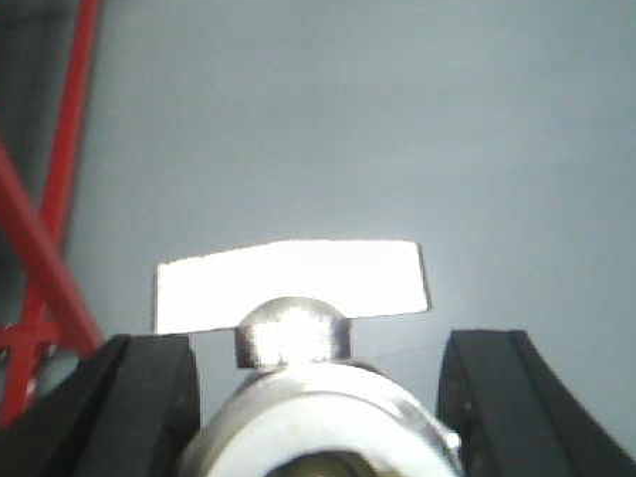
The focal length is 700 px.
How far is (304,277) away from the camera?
23.9 centimetres

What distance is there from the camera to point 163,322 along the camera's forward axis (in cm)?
23.8

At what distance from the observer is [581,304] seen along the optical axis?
4.355 ft

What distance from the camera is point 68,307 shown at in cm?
106.7

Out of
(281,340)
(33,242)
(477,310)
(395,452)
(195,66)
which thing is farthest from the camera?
(195,66)

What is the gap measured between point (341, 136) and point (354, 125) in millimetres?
48

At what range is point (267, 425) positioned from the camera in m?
0.116

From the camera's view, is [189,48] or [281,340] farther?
[189,48]

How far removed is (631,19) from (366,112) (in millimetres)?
751

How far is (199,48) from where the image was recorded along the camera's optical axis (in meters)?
1.862

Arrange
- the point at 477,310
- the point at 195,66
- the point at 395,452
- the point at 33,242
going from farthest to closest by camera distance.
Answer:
the point at 195,66, the point at 477,310, the point at 33,242, the point at 395,452

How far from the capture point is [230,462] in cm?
11.5

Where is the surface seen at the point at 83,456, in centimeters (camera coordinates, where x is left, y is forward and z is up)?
(3.5, 10.9, -3.2)

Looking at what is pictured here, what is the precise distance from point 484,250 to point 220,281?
3.998 ft

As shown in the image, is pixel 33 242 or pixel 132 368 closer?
pixel 132 368

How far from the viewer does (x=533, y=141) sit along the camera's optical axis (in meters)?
1.575

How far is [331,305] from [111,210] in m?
1.395

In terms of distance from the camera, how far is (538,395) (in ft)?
0.373

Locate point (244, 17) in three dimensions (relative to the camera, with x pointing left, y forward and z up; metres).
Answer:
(0.206, 1.929, 0.622)

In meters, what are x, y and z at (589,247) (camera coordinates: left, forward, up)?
(-0.525, 1.377, -0.016)

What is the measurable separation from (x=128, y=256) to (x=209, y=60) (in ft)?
2.108

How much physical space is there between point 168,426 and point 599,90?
171.1cm

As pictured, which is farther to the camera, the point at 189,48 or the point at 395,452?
the point at 189,48
